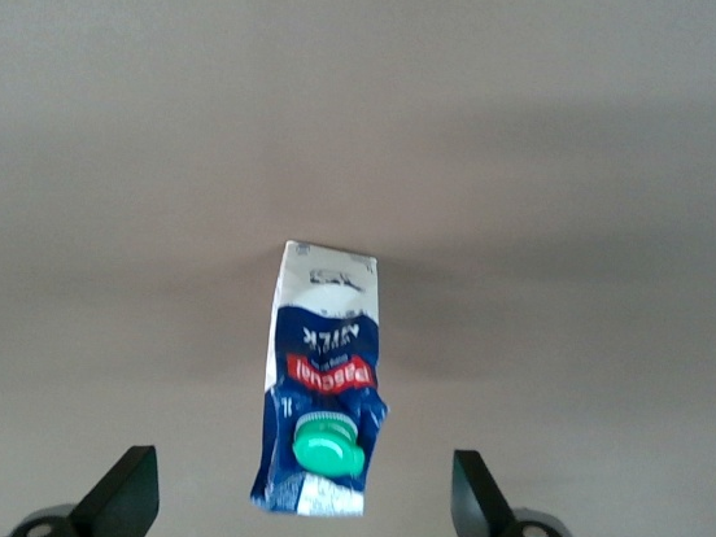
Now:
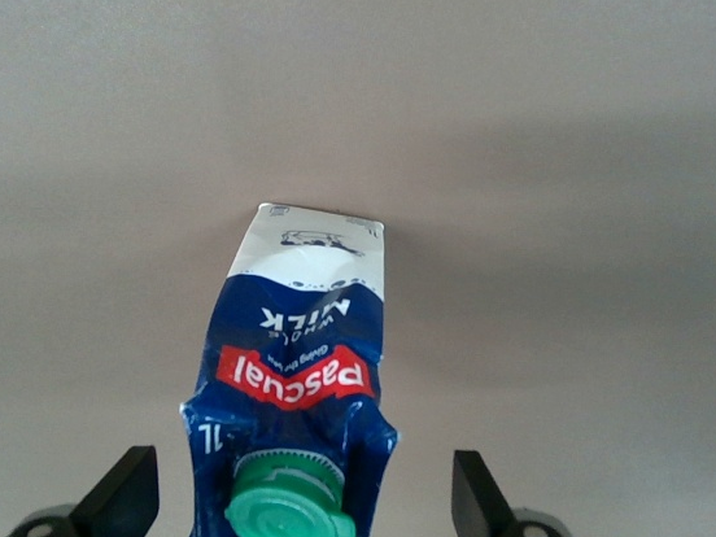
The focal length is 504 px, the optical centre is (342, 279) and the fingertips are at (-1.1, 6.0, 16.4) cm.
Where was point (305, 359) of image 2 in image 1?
[333, 363]
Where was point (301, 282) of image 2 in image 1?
[326, 310]
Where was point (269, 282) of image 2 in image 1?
[306, 311]
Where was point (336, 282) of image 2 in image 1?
[348, 311]
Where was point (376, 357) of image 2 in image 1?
[375, 361]
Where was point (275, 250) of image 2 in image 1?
[307, 287]
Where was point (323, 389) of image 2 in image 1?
[346, 383]
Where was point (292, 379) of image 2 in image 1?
[325, 374]
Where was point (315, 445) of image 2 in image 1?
[343, 413]
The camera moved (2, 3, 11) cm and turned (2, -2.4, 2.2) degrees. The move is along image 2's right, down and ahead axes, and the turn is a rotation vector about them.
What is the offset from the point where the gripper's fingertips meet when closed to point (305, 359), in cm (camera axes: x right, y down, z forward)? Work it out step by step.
Same point in image 1: (333, 363)
Lens distortion: small
Corrected for the turn = (333, 363) rotated by (-2, 2.4, -2.2) degrees = (358, 381)
Shift in x = 358 - 305 = 53 px
Pixels from centre = 358 - 342 = 16 px
Depth = (focal length × move right - pixels from centre × move ahead) / shift = (504 × 2 - 16 × 11) / 53 = (1008 - 176) / 53 = 832 / 53 = 15.7 cm
Right of the camera = (x - centre x) × depth / focal length = (305 - 342) × 15.7 / 504 = -1.2 cm
Down from the camera = (y - centre y) × depth / focal length = (359 - 279) × 15.7 / 504 = 2.5 cm
From the fingertips = (right, down, depth) - fingertips = (-1.2, 2.5, 15.7) - (-1.1, 6.0, 16.4) = (-0.1, -3.5, -0.7) cm
If I closed now, would that point be between the fingertips? no
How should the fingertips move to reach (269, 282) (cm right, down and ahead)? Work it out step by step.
Same point in image 1: (306, 311)
Lens distortion: small
Corrected for the turn = (306, 311) rotated by (-2, 2.4, -2.2) degrees = (329, 330)
Shift in x = 329 - 269 = 60 px
Pixels from centre = 329 - 342 = -13 px
Depth = (focal length × move right - pixels from centre × move ahead) / shift = (504 × 2 - (-13) × 11) / 60 = (1008 - (-143)) / 60 = 1151 / 60 = 19.2 cm
Right of the camera = (x - centre x) × depth / focal length = (269 - 342) × 19.2 / 504 = -2.8 cm
Down from the camera = (y - centre y) × depth / focal length = (282 - 279) × 19.2 / 504 = 0.1 cm
From the fingertips = (right, down, depth) - fingertips = (-2.8, 0.1, 19.2) - (-1.1, 6.0, 16.4) = (-1.7, -5.9, 2.8) cm
If I closed now, would that point be between the fingertips? no
